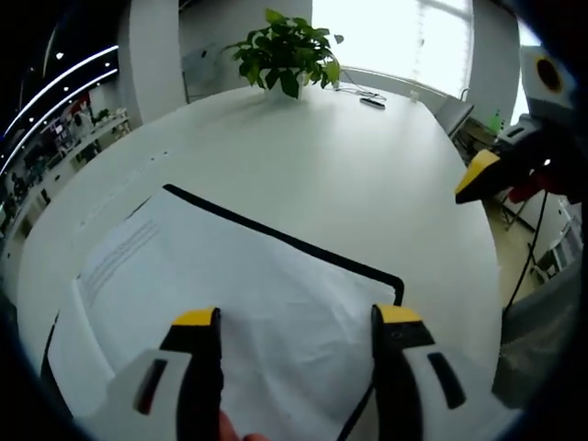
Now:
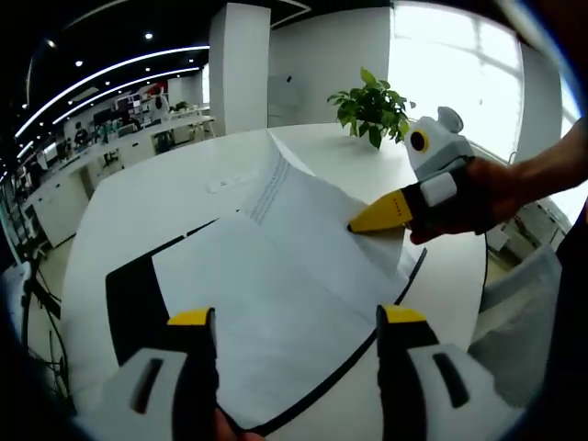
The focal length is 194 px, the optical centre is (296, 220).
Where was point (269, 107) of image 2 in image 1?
[188, 89]
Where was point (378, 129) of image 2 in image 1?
[292, 73]
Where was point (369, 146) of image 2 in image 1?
[284, 97]
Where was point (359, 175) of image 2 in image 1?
[261, 140]
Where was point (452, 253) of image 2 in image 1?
[450, 265]
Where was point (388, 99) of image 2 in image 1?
[301, 35]
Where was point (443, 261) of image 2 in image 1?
[437, 297]
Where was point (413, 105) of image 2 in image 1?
[340, 39]
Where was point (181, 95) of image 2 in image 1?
[104, 102]
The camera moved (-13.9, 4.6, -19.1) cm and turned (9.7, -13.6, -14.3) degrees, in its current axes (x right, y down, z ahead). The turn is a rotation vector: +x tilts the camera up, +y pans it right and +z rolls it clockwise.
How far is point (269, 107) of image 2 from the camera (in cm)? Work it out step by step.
Match in image 1: (188, 89)
Lens distortion: too large to triangulate
Depth ≈ 321.6 cm
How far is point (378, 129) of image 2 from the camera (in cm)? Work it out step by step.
Match in image 1: (292, 73)
Lens distortion: too large to triangulate
Depth ≈ 69.0 cm
